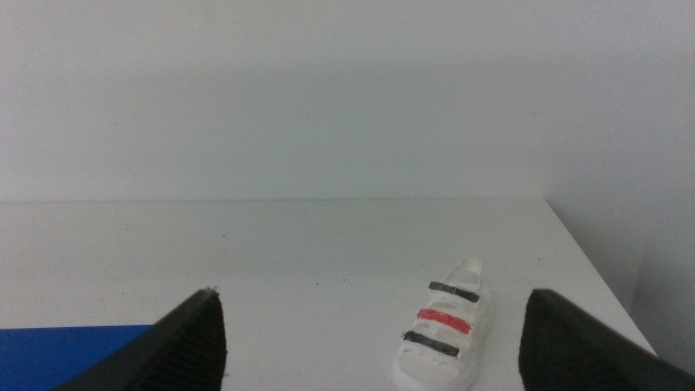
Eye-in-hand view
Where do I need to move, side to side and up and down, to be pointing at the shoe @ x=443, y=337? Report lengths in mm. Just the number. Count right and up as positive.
[60, -133]
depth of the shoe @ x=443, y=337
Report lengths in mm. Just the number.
335
